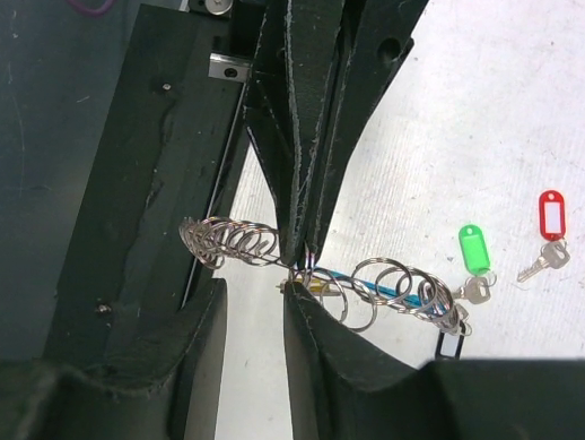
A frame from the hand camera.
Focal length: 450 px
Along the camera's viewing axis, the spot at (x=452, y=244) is 44.3 centimeters out.
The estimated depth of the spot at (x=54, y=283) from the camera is 45.1 centimeters.
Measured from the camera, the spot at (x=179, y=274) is 44.9 centimeters away.
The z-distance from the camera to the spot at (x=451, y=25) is 47.2 centimeters.
